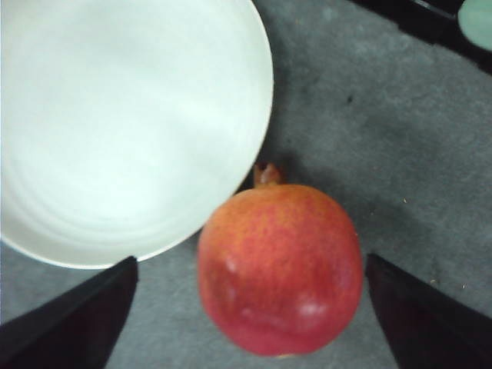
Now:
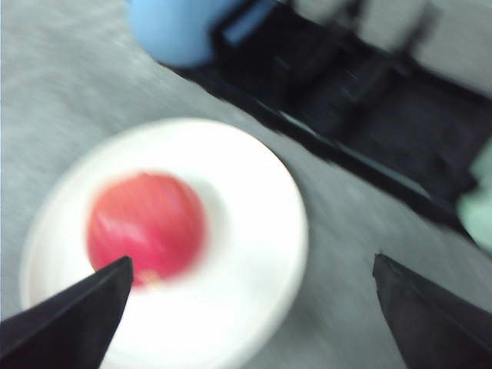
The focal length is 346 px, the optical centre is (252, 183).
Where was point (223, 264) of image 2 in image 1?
[181, 118]
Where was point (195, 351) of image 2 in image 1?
[165, 211]
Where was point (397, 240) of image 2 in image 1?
[379, 63]
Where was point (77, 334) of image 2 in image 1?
on the gripper
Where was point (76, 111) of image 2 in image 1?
out of view
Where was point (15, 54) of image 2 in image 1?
out of view
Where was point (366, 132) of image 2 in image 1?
out of view
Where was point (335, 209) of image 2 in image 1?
[307, 35]
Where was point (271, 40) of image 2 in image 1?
out of view
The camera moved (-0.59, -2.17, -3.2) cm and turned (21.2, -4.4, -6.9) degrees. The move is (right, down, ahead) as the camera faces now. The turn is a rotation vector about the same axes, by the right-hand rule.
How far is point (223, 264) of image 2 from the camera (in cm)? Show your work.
Same point in image 1: (181, 118)
Lens distortion: small
Without the rotation = (181, 118) rotated by (-21.2, 4.4, 6.9) degrees = (209, 241)
Parallax in y = 241 - 264 = -23 px
Pixels from centre = 241 - 183 = 58 px
Depth = (focal length * move down - pixels from centre * move ahead) / parallax = (346 * (-2.17) - 58 * (-3.2)) / (-23) = (-750.82 - (-185.6)) / (-23) = -565.22 / (-23) = 24.6 cm
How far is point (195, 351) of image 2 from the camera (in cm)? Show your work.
Same point in image 1: (165, 211)
Lens distortion: small
Without the rotation = (165, 211) rotated by (-21.2, 4.4, 6.9) degrees = (175, 338)
Parallax in x = 175 - 195 = -20 px
Pixels from centre = 175 - 252 = -77 px
Depth = (focal length * move right - pixels from centre * move ahead) / parallax = (346 * (-0.59) - (-77) * (-3.2)) / (-20) = (-204.14 - 246.4) / (-20) = -450.54 / (-20) = 22.5 cm
